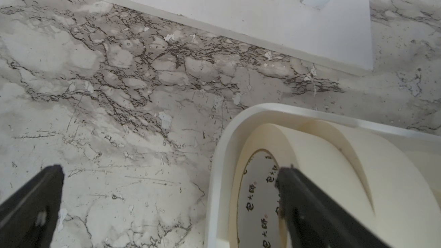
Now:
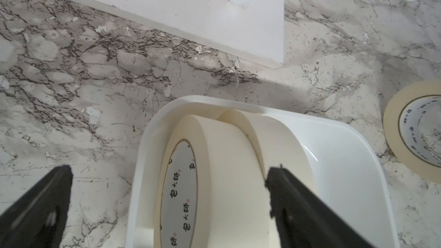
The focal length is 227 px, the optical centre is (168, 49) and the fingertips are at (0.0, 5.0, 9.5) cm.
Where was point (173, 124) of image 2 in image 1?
[247, 132]
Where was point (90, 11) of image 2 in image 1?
[159, 21]
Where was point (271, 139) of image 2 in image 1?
[375, 156]
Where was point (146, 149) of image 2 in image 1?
[223, 157]
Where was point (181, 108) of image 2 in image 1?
[258, 116]
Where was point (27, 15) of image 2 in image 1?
[106, 27]
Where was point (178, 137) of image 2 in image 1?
[255, 147]
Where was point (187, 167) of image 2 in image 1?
[263, 179]
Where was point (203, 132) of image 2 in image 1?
[290, 143]
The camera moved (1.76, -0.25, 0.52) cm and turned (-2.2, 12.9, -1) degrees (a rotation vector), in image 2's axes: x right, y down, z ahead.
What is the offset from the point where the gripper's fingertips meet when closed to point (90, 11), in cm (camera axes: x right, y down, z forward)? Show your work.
Same point in image 1: (159, 21)
Lens distortion: small
Corrected for the turn = (159, 21) rotated by (2.2, -12.9, 1) degrees = (107, 10)
Disparity in x = 107 - 90 = 17 px
Pixels from centre = 107 - 168 = -61 px
Depth = (focal length · move right - pixels from centre · move ahead) / disparity = (227 · 1.76 - (-61) · 0.52) / 17 = (399.52 - (-31.72)) / 17 = 431.24 / 17 = 25.4 cm
Right of the camera ≈ -8.9 cm
Down from the camera ≈ -4.0 cm
From the fingertips = (right, down, depth) - fingertips = (-8.9, -4.0, 25.4) - (0.0, 5.0, 9.5) = (-8.9, -9.0, 15.9) cm
If I closed now, would that point be between the fingertips? no
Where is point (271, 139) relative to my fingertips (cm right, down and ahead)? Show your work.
Same point in image 1: (375, 156)
Lens distortion: small
Corrected for the turn = (375, 156) rotated by (2.2, -12.9, 1) degrees = (293, 133)
Disparity in x = 293 - 271 = 22 px
Pixels from centre = 293 - 168 = 125 px
Depth = (focal length · move right - pixels from centre · move ahead) / disparity = (227 · 1.76 - 125 · 0.52) / 22 = (399.52 - 65) / 22 = 334.52 / 22 = 15.2 cm
Right of the camera ≈ 6.8 cm
Down from the camera ≈ 5.6 cm
From the fingertips = (right, down, depth) - fingertips = (6.8, 5.6, 15.2) - (0.0, 5.0, 9.5) = (6.8, 0.6, 5.7) cm
If I closed now, would that point be between the fingertips? no
